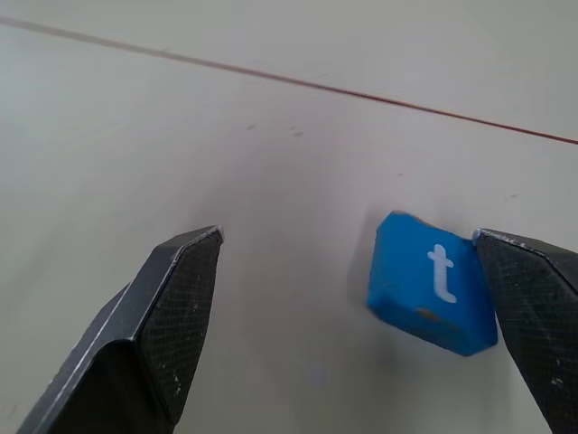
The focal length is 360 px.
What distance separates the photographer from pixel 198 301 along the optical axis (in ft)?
0.263

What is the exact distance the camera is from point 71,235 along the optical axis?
110 mm

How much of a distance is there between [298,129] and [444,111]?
0.066 m

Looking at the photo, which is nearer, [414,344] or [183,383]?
[183,383]

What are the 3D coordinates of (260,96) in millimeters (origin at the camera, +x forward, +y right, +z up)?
(156, -10, 52)

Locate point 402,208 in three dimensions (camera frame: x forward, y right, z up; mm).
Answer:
(124, 41, 3)

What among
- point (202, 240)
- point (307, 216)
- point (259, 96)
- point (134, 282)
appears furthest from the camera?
point (259, 96)

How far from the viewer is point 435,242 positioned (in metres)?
0.103

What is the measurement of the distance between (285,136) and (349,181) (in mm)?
32

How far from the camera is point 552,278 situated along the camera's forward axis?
68 millimetres

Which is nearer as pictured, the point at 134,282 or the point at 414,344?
the point at 134,282

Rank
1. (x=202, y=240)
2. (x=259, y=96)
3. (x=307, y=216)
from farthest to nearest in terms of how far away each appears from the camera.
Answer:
1. (x=259, y=96)
2. (x=307, y=216)
3. (x=202, y=240)

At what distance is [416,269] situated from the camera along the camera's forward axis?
0.317 feet

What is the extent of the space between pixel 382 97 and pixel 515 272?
0.337ft

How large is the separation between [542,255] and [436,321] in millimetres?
30

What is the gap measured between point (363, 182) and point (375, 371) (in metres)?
0.064

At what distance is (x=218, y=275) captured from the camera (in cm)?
10.3

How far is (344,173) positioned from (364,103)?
0.140ft

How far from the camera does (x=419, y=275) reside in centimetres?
9.6

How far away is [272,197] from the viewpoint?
0.404ft

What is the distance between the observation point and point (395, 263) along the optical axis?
9.8cm

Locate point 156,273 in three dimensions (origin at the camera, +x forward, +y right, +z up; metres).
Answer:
(0.068, -0.024, -0.011)

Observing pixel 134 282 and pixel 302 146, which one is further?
pixel 302 146
